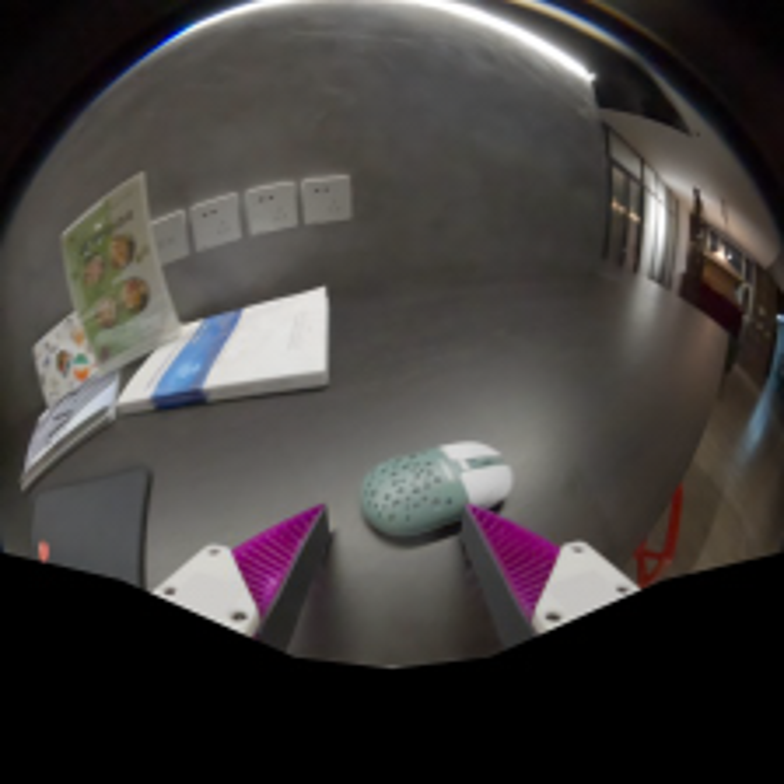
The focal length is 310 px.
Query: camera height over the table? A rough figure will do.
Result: 19 cm
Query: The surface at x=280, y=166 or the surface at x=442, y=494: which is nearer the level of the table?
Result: the surface at x=442, y=494
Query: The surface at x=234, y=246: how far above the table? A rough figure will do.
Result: 14 cm
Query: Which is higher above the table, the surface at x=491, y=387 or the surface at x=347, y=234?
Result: the surface at x=347, y=234
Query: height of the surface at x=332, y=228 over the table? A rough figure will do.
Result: 14 cm
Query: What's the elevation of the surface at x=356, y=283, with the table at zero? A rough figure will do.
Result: 2 cm
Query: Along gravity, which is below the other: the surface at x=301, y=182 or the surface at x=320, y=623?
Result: the surface at x=320, y=623
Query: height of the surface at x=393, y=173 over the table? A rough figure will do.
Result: 24 cm
